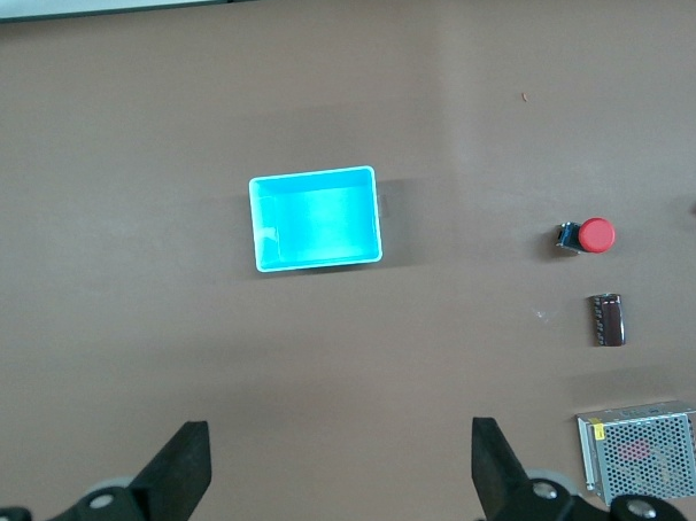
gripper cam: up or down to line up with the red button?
up
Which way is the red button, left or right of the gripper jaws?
right
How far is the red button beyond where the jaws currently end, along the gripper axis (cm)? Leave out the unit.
32.2
